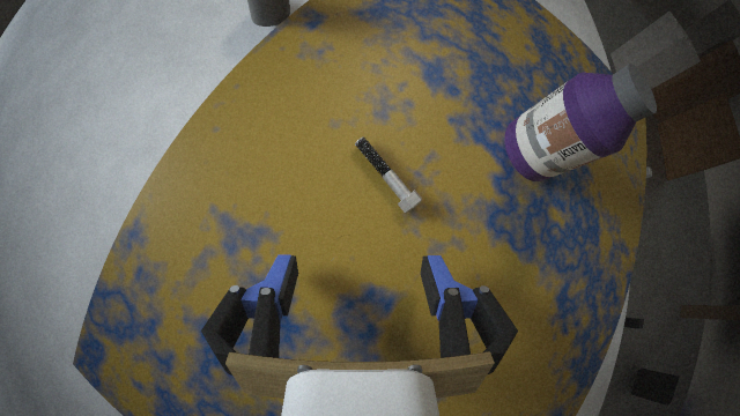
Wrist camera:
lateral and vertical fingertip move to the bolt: right 0.02 m, up 0.03 m
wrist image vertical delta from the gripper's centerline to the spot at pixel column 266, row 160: up 0.04 m
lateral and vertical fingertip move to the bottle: right 0.12 m, up 0.08 m
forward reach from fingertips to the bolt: 0.04 m
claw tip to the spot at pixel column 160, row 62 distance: 0.22 m
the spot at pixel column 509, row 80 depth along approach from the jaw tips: 0.12 m
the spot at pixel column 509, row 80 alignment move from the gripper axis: right 0.13 m, up 0.10 m
